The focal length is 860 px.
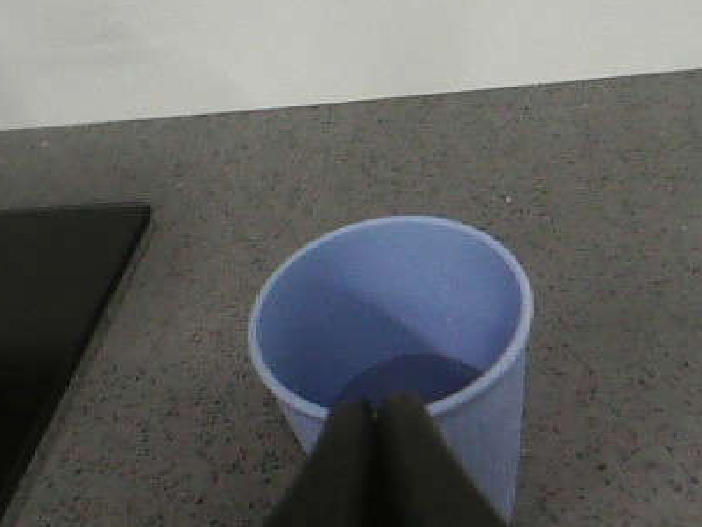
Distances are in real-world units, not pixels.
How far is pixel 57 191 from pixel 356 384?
0.295m

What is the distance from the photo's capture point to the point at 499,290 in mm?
264

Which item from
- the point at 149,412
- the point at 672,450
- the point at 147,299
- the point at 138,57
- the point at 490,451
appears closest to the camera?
the point at 490,451

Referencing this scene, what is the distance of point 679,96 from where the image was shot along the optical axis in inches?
18.82

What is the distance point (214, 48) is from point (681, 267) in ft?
1.002

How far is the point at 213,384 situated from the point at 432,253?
0.489 ft

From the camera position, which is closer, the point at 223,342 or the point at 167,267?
the point at 223,342

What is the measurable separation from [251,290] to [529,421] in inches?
6.17

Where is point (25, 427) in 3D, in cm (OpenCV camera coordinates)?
(-13.9, 7.0, 38.1)

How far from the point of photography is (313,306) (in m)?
0.283

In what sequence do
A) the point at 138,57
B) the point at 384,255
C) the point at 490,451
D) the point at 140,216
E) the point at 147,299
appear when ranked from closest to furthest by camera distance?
1. the point at 490,451
2. the point at 384,255
3. the point at 147,299
4. the point at 140,216
5. the point at 138,57

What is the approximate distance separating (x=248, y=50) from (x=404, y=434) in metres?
0.459

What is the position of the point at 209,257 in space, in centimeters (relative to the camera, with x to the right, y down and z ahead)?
(-7.4, -0.3, 45.7)

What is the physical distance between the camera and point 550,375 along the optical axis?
355 millimetres

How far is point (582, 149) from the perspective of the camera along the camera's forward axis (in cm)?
46.1

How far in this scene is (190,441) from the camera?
36.7cm

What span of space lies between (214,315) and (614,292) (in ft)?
0.615

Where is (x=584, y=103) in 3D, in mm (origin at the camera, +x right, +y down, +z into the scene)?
(134, -92, 491)

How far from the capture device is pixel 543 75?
514 millimetres

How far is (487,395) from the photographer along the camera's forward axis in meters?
0.225

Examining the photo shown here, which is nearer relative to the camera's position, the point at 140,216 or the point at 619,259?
the point at 619,259

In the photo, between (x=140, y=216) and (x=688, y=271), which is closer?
(x=688, y=271)

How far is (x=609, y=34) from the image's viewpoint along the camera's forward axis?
19.35 inches
